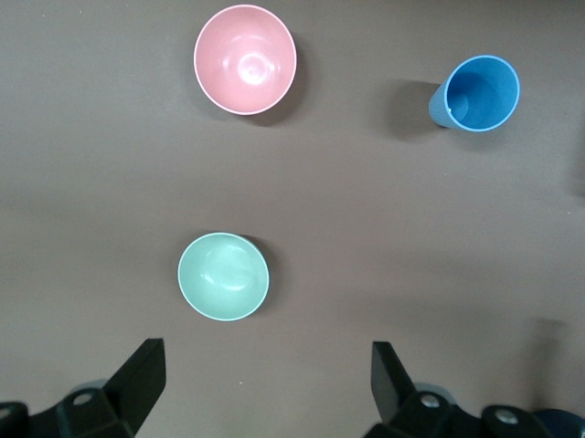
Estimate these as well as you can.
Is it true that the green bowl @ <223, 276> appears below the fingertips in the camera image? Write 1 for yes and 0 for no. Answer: 0
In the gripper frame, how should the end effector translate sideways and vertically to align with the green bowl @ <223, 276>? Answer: 9.9 cm to the left / 7.6 cm down
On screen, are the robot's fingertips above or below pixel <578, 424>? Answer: above
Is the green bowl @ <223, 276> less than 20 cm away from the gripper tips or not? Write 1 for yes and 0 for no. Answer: 0
